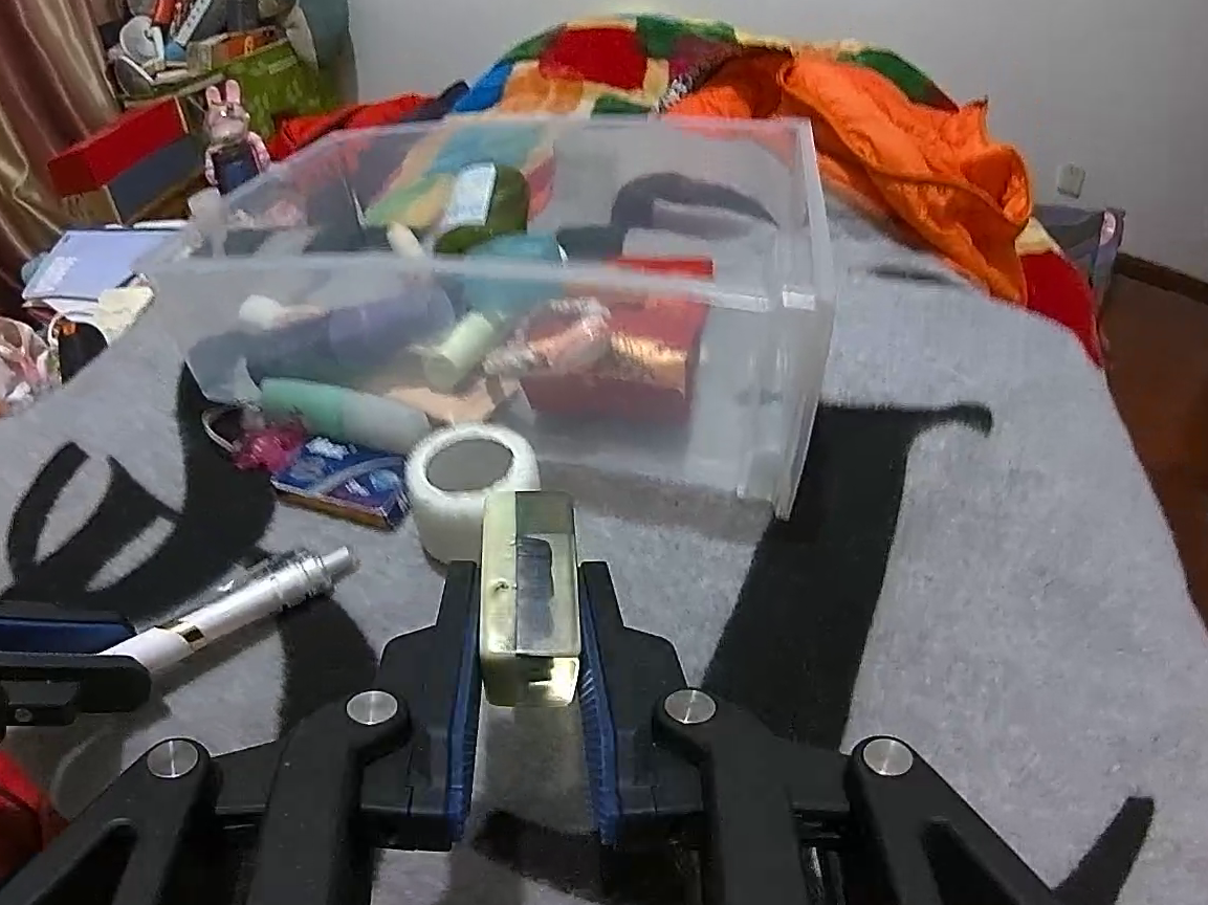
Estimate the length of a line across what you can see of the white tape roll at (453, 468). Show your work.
Actual span: about 4.1 cm
Edge pixels: (419, 537), (508, 430)
Span in the image = sqrt((508 - 419)^2 + (537 - 430)^2) = 139 px
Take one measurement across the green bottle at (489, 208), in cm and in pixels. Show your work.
Actual span: about 4.0 cm
Edge pixels: (444, 208), (528, 208)
Span in the image = 528 - 444 = 84 px
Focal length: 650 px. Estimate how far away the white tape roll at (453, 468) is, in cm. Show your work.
Distance from the camera = focal length * actual span / span in the image = 650 * 4.1 / 139 = 19.2 cm
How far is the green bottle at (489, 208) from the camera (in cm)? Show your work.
Distance from the camera = focal length * actual span / span in the image = 650 * 4.0 / 84 = 31.0 cm
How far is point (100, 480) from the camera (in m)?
0.237
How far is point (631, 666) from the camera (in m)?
0.089
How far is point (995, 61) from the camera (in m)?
1.170
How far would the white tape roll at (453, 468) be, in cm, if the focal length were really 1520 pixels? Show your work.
Distance from the camera = focal length * actual span / span in the image = 1520 * 4.1 / 139 = 44.8 cm
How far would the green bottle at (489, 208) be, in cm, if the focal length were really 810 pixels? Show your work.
Distance from the camera = focal length * actual span / span in the image = 810 * 4.0 / 84 = 38.6 cm
